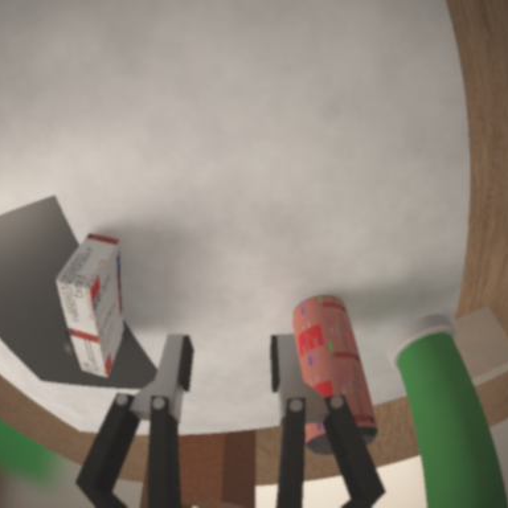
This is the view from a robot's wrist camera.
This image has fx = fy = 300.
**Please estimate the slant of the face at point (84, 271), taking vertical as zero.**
0 degrees

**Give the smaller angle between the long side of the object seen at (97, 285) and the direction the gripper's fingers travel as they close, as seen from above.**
74 degrees

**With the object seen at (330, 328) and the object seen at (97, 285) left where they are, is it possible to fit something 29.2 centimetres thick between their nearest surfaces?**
Nope

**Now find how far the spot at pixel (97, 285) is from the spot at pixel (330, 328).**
18.3 centimetres

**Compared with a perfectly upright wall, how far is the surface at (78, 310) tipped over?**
90 degrees

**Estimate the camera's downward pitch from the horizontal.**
54 degrees

